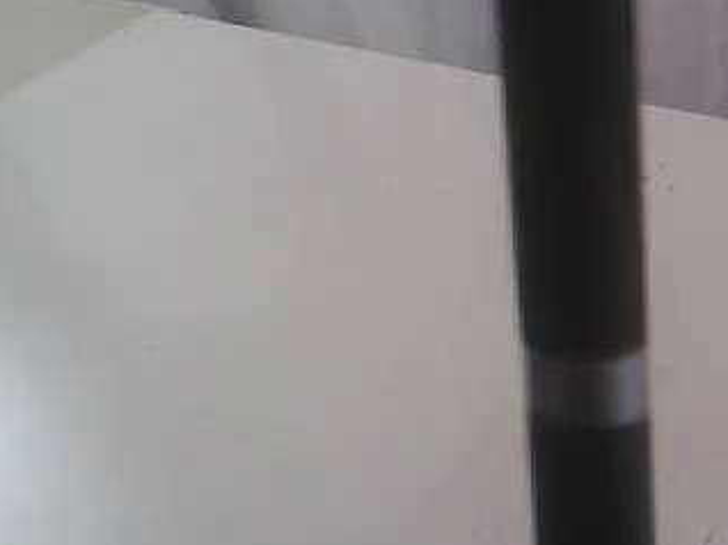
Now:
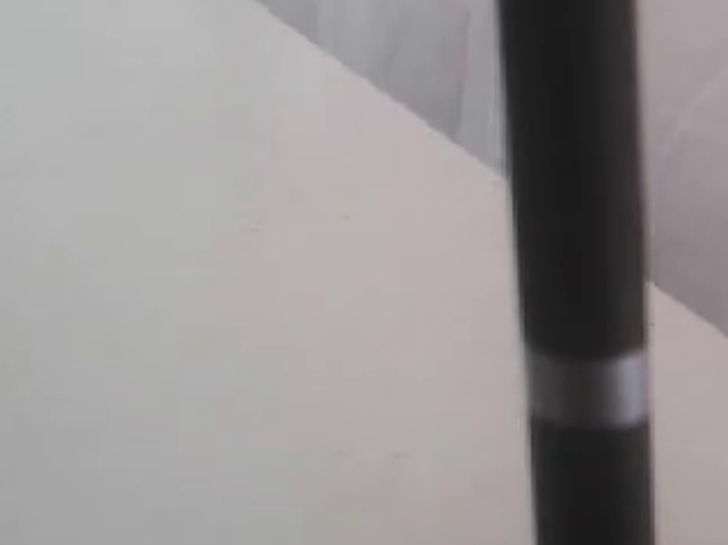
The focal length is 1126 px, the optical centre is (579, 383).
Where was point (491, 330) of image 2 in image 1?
hidden
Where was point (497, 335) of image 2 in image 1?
hidden
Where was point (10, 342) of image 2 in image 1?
[195, 423]
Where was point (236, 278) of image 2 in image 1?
[364, 286]
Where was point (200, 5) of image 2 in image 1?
[244, 59]
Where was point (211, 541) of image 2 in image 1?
[428, 527]
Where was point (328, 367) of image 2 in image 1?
[474, 331]
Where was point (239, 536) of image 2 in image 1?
[451, 514]
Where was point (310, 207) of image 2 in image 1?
[405, 194]
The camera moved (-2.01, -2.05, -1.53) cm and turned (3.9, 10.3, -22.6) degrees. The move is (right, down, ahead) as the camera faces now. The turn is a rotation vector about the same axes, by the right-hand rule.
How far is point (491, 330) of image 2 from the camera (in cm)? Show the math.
In image 1: hidden, so can't triangulate
Depth ≈ 67.2 cm
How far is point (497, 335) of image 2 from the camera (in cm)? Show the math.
In image 1: hidden, so can't triangulate
Depth ≈ 67.0 cm
